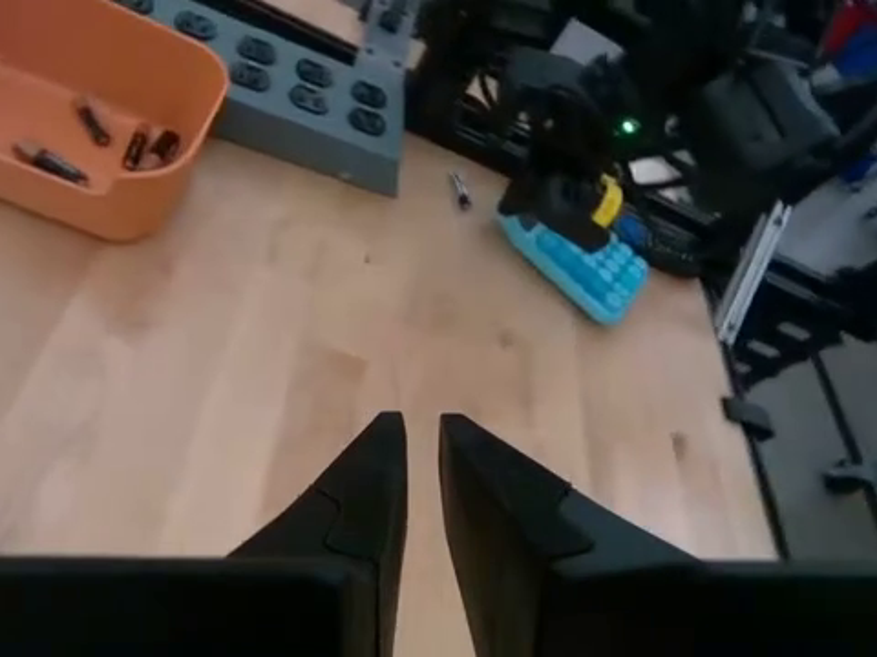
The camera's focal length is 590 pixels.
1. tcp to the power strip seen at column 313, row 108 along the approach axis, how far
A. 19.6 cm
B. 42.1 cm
B. 42.1 cm
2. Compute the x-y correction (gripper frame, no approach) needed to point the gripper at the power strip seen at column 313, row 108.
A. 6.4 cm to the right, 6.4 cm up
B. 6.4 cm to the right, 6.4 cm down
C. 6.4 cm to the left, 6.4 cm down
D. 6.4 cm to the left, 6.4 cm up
D. 6.4 cm to the left, 6.4 cm up
